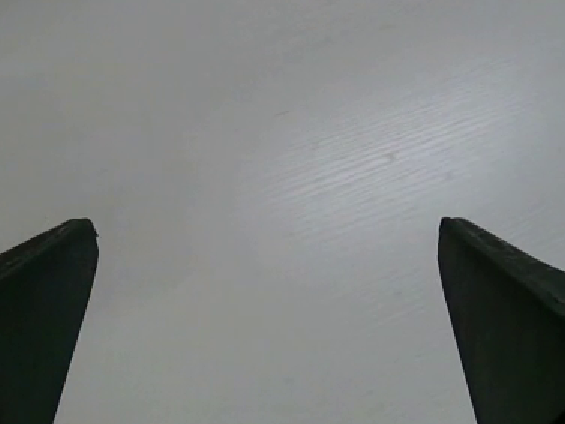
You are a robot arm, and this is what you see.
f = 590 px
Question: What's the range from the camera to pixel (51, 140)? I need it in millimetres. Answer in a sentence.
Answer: Along the camera's viewing axis, pixel (51, 140) is 410 millimetres out.

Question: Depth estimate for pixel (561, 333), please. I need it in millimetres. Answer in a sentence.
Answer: Pixel (561, 333) is at a depth of 85 millimetres.

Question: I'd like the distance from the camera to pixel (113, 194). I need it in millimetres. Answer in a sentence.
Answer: The camera sees pixel (113, 194) at a depth of 401 millimetres.

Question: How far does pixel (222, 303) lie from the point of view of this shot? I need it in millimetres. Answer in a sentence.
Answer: By my estimate, pixel (222, 303) is 383 millimetres from the camera.

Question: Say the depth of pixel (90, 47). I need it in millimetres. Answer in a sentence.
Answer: From the lens, pixel (90, 47) is about 429 millimetres away.

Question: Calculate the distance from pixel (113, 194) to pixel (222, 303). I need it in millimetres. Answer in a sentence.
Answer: The distance from pixel (113, 194) to pixel (222, 303) is 106 millimetres.

